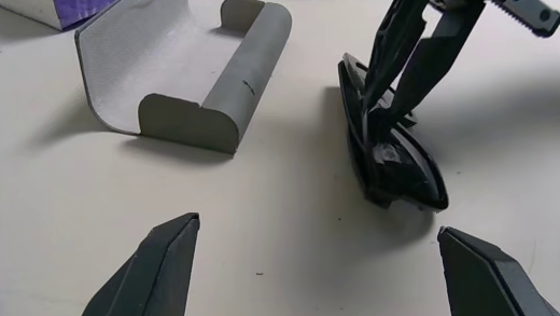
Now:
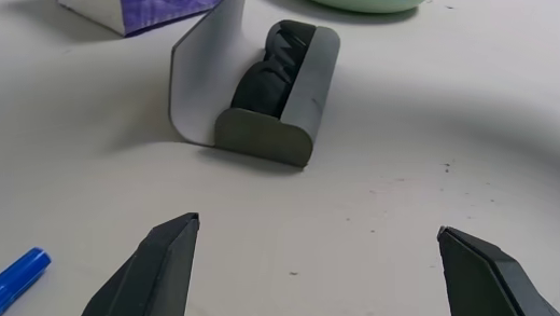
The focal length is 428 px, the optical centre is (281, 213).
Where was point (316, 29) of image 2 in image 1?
[264, 5]
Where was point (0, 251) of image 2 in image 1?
out of view
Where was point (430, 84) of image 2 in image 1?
hidden
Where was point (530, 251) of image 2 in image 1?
[500, 222]
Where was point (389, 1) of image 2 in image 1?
out of view
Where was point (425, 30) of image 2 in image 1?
out of view
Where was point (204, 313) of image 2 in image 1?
out of view
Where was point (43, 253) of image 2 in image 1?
out of view
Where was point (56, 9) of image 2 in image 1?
out of view
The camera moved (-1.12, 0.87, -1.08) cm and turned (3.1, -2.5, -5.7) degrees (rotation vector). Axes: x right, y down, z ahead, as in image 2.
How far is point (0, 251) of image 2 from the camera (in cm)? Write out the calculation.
Same point in image 1: out of view, so can't triangulate
Depth: about 19.5 cm
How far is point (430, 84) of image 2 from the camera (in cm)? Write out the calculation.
Same point in image 1: hidden, so can't triangulate
Depth: about 36.8 cm
